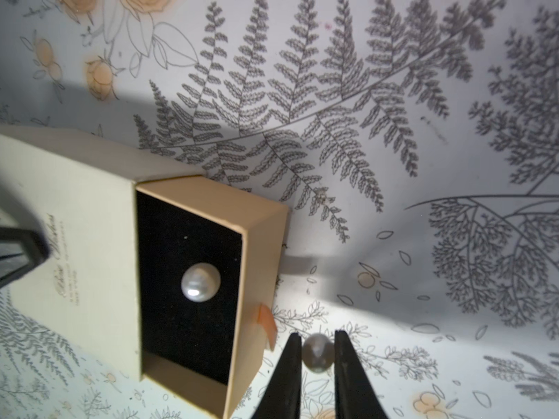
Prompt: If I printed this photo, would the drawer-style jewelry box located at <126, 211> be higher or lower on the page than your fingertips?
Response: higher

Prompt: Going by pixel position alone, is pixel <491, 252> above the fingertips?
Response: yes

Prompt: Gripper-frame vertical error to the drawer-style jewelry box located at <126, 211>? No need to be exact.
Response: up by 5 cm

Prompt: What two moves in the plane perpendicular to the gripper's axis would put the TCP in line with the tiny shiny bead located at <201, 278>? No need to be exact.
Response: left by 4 cm, up by 3 cm

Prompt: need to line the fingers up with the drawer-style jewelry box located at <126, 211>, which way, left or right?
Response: left

